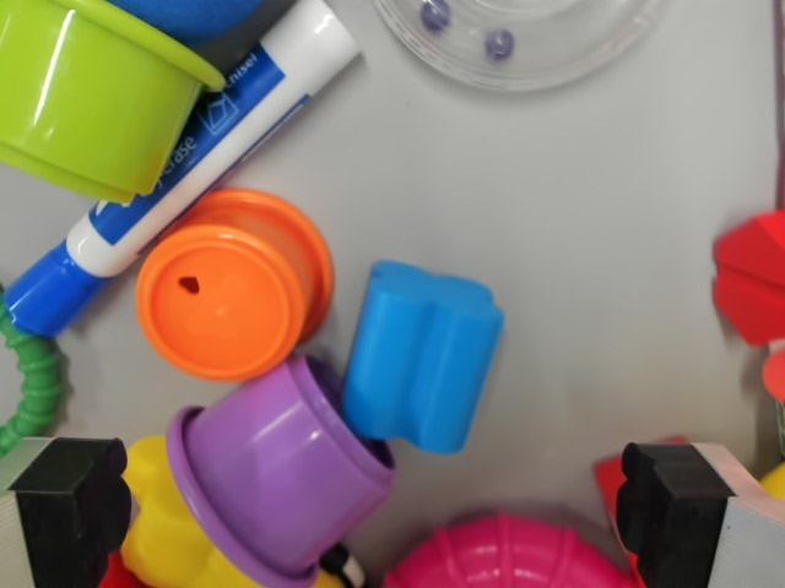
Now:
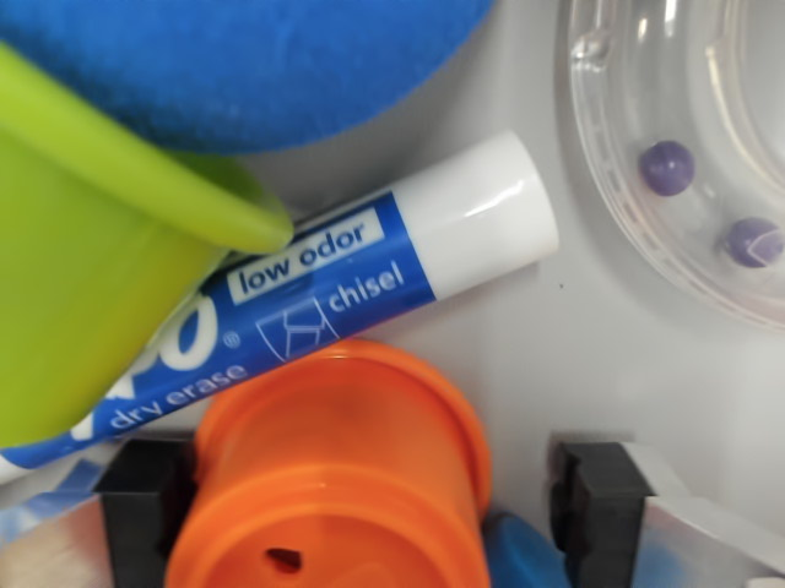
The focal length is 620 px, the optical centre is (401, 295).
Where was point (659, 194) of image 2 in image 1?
[434, 30]
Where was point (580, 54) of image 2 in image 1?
out of view
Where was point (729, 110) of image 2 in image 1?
out of view
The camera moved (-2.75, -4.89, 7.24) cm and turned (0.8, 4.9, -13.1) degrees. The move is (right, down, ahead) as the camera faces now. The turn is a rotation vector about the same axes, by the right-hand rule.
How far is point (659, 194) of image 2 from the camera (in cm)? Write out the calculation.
Match in image 1: (434, 30)
Lens distortion: small
Without the rotation = (434, 30) rotated by (-0.8, -4.9, 13.1) degrees = (439, 50)
Shift in x = 439 - 659 = -220 px
Pixels from centre = 439 - 401 = 38 px
Depth = (focal length · move right - pixels from centre · move ahead) / shift = (620 · (-2.75) - 38 · 7.24) / (-220) = (-1705 - 275.12) / (-220) = -1980.12 / (-220) = 9.0 cm
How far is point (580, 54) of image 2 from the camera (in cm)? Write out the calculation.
Match in image 1: out of view, so can't triangulate
Estimated depth ≈ 8.5 cm
